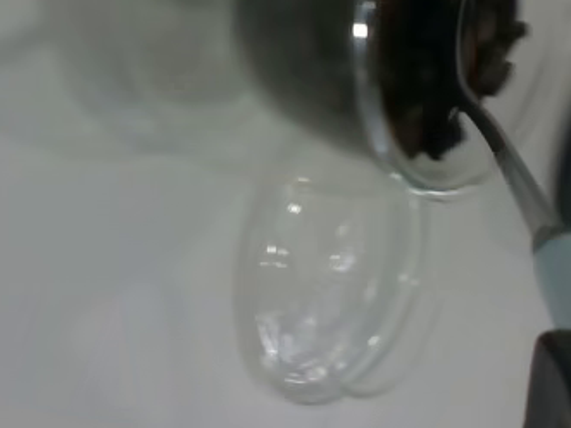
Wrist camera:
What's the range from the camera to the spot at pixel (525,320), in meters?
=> About 0.478 m
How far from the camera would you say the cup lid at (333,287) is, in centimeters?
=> About 35.5 cm
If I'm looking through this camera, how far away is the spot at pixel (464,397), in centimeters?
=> About 44.8 cm
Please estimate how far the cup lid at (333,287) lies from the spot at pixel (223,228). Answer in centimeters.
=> About 6.4 cm
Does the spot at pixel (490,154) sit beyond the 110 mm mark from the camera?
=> Yes
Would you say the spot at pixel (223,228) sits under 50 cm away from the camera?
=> Yes
